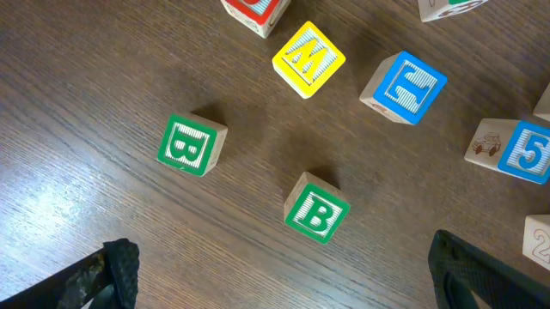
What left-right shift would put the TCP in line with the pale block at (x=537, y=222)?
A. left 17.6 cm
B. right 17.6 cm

B

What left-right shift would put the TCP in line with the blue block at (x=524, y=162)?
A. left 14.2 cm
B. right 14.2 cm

B

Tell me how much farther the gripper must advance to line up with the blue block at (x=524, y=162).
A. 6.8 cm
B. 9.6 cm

A

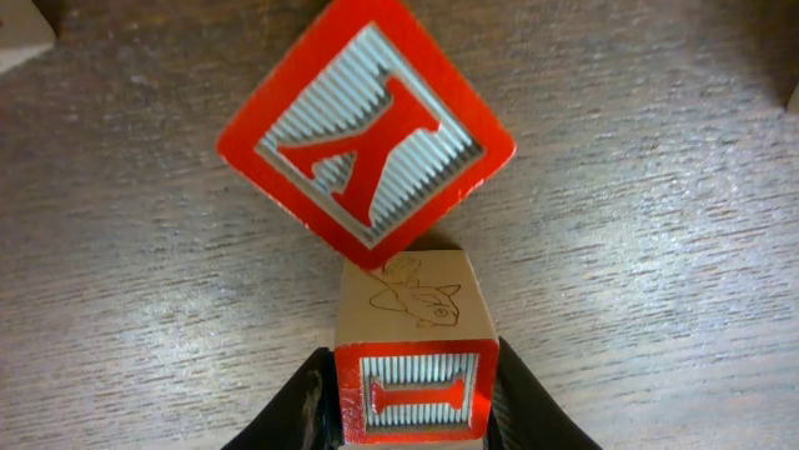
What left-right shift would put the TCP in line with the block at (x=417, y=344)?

right 0.4 cm

